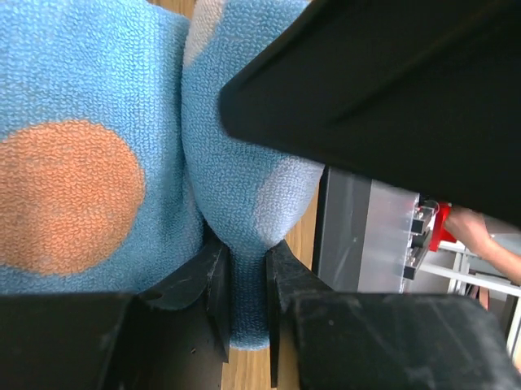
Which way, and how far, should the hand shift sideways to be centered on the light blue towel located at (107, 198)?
4.4 cm to the left, approximately.
